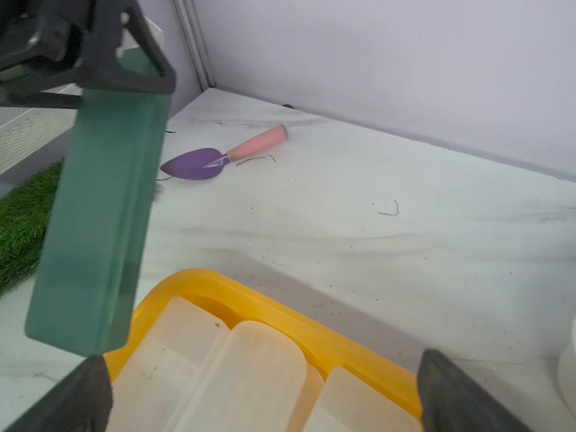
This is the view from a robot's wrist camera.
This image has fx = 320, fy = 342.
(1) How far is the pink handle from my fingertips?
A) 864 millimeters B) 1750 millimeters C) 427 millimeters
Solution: C
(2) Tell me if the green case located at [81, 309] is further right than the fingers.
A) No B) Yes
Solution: A
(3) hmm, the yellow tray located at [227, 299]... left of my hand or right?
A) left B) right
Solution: A
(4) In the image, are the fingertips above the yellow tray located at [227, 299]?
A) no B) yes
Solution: A
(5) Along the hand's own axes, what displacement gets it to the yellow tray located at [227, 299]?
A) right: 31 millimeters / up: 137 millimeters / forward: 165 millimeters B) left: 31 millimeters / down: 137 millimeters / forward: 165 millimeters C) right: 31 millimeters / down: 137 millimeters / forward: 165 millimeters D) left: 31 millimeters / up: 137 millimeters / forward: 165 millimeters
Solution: B
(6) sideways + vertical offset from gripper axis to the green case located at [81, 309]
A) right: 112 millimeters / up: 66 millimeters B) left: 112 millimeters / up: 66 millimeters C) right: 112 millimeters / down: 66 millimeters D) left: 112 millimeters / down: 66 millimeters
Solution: D
